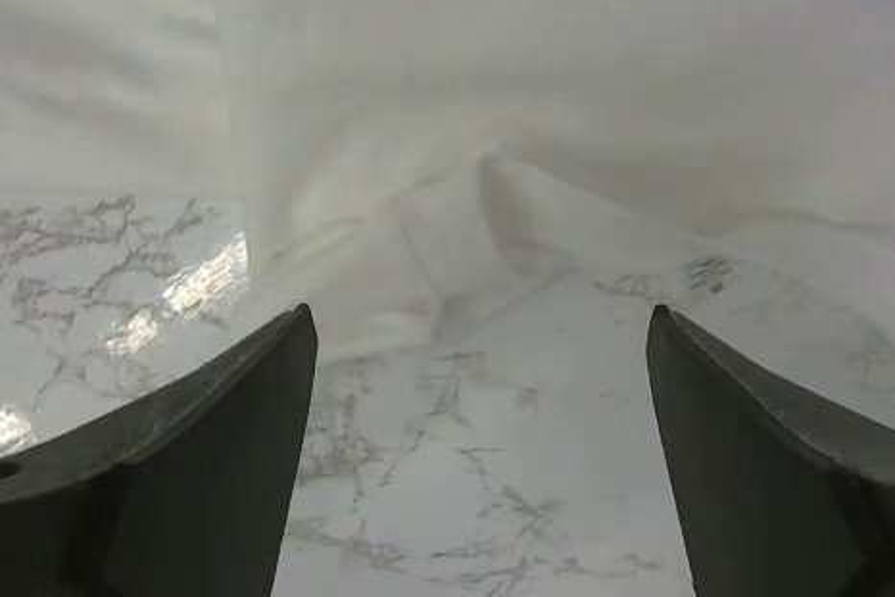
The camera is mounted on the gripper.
Compared with the jaws, the white cloth at pixel (536, 35) is off to the right.
Along the camera's viewing axis, the white cloth at pixel (536, 35) is 22.6 cm out.
